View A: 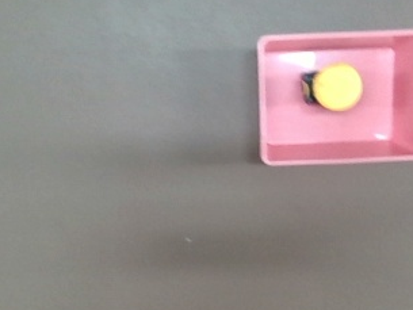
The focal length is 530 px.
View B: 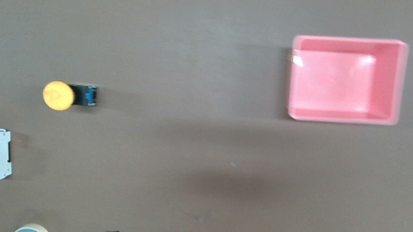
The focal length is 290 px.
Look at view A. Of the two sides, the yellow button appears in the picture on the right.
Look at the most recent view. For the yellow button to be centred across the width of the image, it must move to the right.
